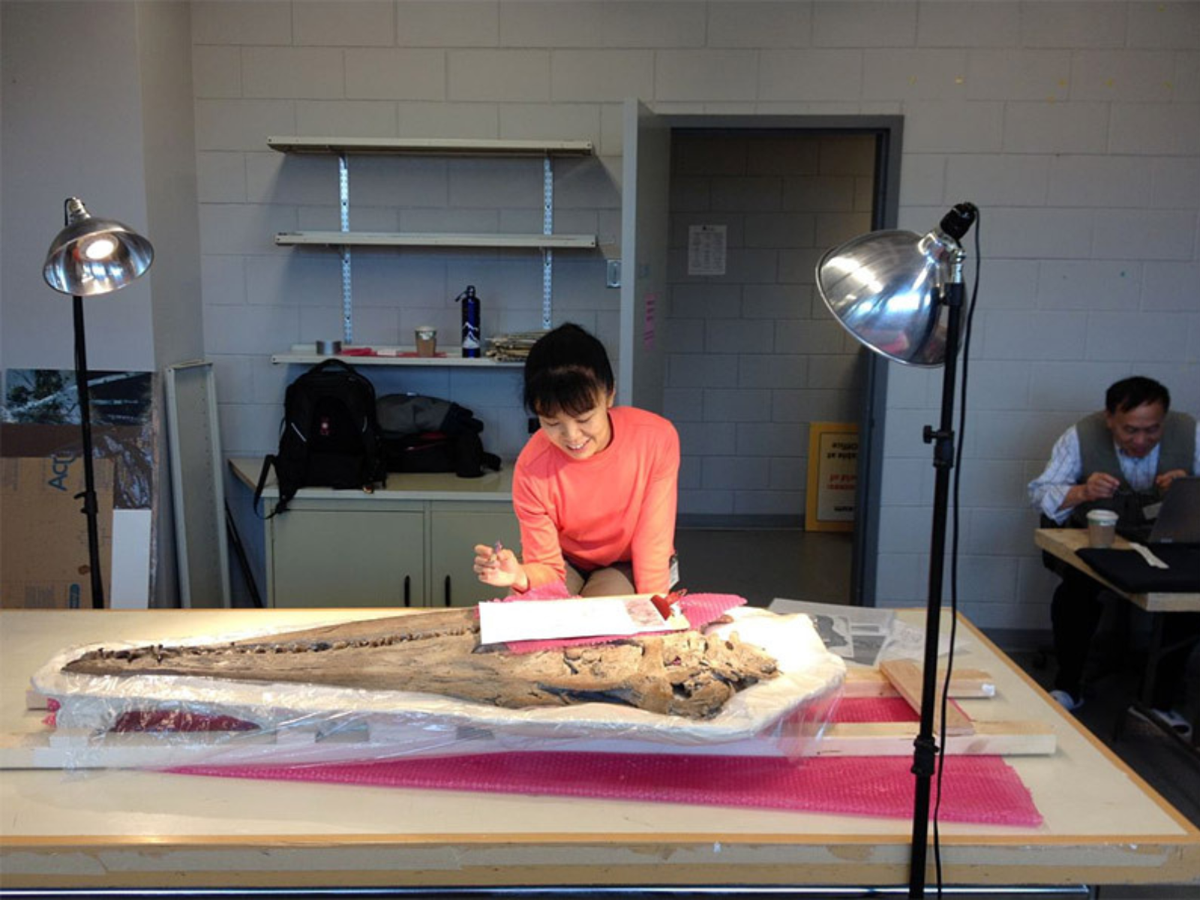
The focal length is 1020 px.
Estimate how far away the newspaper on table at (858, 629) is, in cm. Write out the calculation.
Edges: (768, 609), (947, 628)
Actual span: about 35.9 cm
Apparent span = sqrt((947 - 768)^2 + (628 - 609)^2) = 180 px
Depth = focal length * actual span / apparent span = 1020 * 35.9 / 180 = 203.4 cm
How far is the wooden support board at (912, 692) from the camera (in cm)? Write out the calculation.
Edges: (890, 660), (962, 735)
Actual span: about 17.7 cm
Apparent span = sqrt((962 - 890)^2 + (735 - 660)^2) = 104 px
Depth = focal length * actual span / apparent span = 1020 * 17.7 / 104 = 173.6 cm
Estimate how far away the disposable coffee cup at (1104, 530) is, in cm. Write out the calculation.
Edges: (1102, 509), (1102, 548)
Actual span: about 11.2 cm
Apparent span = 548 - 509 = 39 px
Depth = focal length * actual span / apparent span = 1020 * 11.2 / 39 = 292.9 cm
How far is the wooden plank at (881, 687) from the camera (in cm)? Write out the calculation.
Edges: (844, 681), (995, 686)
Actual span: about 26.4 cm
Apparent span = sqrt((995 - 844)^2 + (686 - 681)^2) = 151 px
Depth = focal length * actual span / apparent span = 1020 * 26.4 / 151 = 178.3 cm
